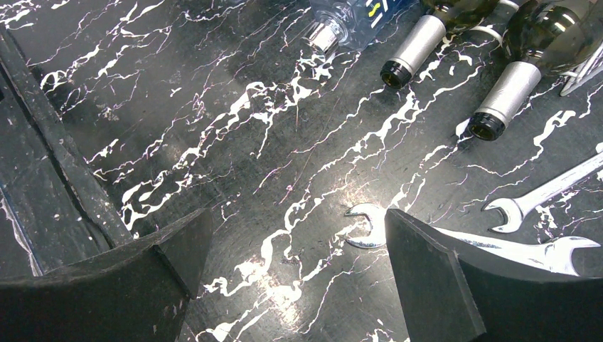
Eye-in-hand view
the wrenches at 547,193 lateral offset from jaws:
Right: 9.2 in
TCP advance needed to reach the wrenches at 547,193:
3.4 in
